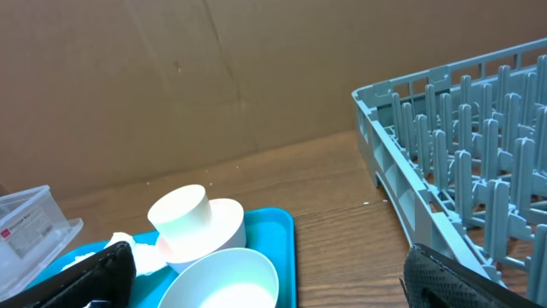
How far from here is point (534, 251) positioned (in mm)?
185

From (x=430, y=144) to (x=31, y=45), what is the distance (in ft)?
2.531

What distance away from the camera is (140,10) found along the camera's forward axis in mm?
531

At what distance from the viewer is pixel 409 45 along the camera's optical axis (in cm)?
53.3

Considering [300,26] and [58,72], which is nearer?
[300,26]

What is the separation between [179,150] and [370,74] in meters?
0.452

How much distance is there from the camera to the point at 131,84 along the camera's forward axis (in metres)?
0.598

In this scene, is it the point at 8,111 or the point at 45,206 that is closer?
the point at 45,206

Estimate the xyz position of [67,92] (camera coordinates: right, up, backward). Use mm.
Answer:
(-457, 137, -615)

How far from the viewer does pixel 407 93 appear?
516 millimetres

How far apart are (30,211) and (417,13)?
77.5 centimetres

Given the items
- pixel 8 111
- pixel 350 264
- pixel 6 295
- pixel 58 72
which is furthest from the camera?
pixel 8 111

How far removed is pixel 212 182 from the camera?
0.588m

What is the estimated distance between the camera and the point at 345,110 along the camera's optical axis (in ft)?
1.958

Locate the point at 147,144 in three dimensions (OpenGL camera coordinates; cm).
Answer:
(-29.9, 2.2, -66.4)

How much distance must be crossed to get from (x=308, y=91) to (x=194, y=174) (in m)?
0.317

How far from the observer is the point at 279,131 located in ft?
2.058

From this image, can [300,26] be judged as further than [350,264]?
Yes

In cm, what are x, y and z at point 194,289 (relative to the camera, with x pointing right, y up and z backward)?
(-8.4, -14.3, -29.8)

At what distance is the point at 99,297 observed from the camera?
0.077 metres

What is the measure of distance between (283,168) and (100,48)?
44.6cm

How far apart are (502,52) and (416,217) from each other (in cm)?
40.1

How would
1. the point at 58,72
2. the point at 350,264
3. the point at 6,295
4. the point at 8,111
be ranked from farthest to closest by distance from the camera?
the point at 8,111
the point at 58,72
the point at 6,295
the point at 350,264
